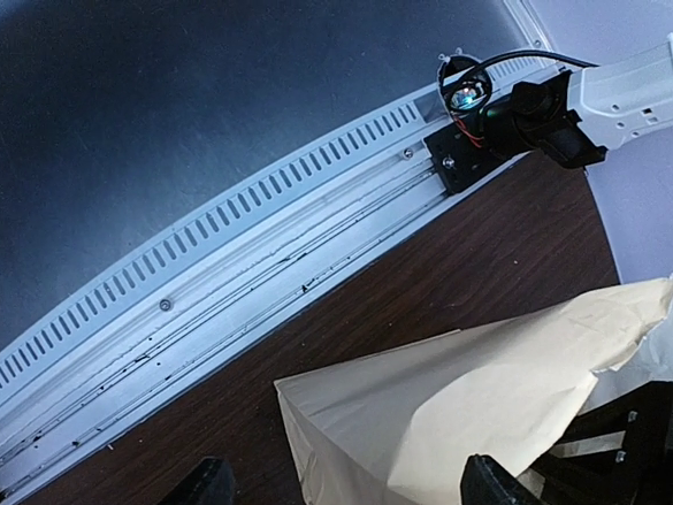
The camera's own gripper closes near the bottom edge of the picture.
- the paper bag at (525, 384) lateral offset from jaws: Right: 8 centimeters.
- distance camera to the paper bag at (525, 384): 16 centimeters.
